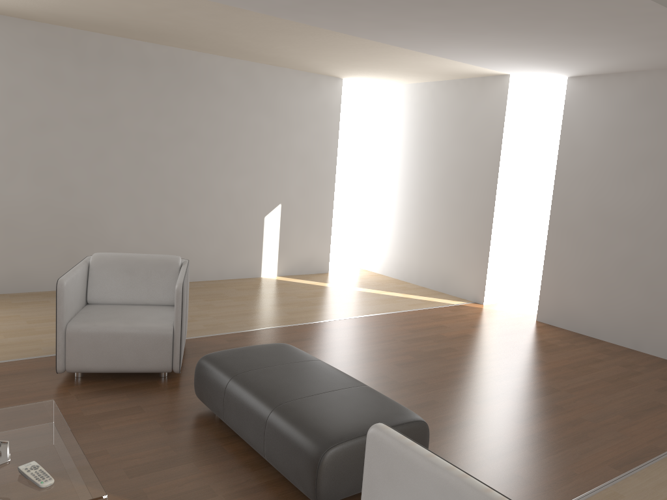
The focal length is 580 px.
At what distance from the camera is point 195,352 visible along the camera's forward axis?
4365mm

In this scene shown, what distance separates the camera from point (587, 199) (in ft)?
18.5

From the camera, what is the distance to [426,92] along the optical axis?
24.0 ft

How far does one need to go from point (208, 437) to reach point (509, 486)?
61.0 inches

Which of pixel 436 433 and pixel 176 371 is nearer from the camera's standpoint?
pixel 436 433

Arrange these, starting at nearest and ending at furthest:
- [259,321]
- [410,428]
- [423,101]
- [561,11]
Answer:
[410,428] < [561,11] < [259,321] < [423,101]

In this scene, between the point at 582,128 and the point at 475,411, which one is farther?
the point at 582,128

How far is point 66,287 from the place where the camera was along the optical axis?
11.7 feet

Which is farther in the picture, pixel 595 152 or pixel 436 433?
pixel 595 152

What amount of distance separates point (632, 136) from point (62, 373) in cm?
509

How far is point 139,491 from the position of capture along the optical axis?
2.54m

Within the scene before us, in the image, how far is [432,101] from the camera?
723cm

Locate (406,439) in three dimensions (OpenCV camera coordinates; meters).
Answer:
(0.23, 0.59, 1.79)

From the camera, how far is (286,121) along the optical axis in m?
7.16

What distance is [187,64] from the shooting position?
6.31 meters

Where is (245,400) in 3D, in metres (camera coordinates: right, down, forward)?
(-0.44, 0.75, 2.89)

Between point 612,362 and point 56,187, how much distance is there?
17.8ft

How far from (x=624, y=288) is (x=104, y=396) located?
14.9 ft

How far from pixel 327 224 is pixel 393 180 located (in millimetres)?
1084

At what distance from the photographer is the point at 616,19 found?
364 centimetres

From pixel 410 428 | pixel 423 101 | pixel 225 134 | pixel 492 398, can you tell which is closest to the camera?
pixel 410 428

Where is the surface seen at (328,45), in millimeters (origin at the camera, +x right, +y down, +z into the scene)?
(-47, -1949, 5513)

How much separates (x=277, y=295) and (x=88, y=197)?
2210 mm
